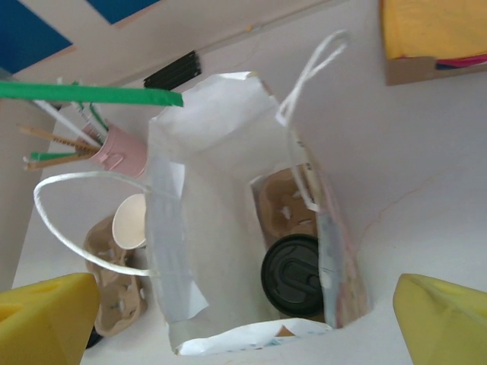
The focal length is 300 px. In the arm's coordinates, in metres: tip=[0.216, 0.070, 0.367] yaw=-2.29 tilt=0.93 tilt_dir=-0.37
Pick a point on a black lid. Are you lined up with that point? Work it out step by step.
Black lid: pixel (290, 274)
Where the gripper would land if lowered straight down: (356, 300)
Offset right in the picture ≈ -0.053 m
Offset up in the picture ≈ 0.025 m
Picture right, in the arm's axes = (cos(yaw), sin(yaw)) = (cos(-2.29), sin(-2.29)) = (-0.659, -0.752)
Picture up, in the arm's axes = (-sin(yaw), cos(yaw)) = (0.752, -0.659)
Move = offset right * picture right + offset up * picture up = -0.053 * (-0.659, -0.752) + 0.025 * (0.752, -0.659) = (0.054, 0.023) m
Target = tip + move = (0.216, 0.070) + (0.054, 0.023) = (0.270, 0.093) m
Distance to move = sqrt(0.054^2 + 0.023^2) = 0.059 m
Lined up (within 0.02 m)? 0.059 >= 0.02, so no
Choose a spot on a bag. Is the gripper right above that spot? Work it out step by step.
Bag: pixel (230, 137)
Where the gripper would land if lowered straight down: (356, 300)
Offset right in the picture ≈ -0.095 m
Offset up in the picture ≈ 0.169 m
Picture right, in the arm's axes = (cos(yaw), sin(yaw)) = (cos(-2.29), sin(-2.29)) = (-0.659, -0.752)
Picture up, in the arm's axes = (-sin(yaw), cos(yaw)) = (0.752, -0.659)
Move = offset right * picture right + offset up * picture up = -0.095 * (-0.659, -0.752) + 0.169 * (0.752, -0.659) = (0.190, -0.040) m
Target = tip + move = (0.216, 0.070) + (0.190, -0.040) = (0.406, 0.030) m
Distance to move = sqrt(0.190^2 + (-0.040)^2) = 0.194 m
Lined up (within 0.02 m)? 0.194 >= 0.02, so no
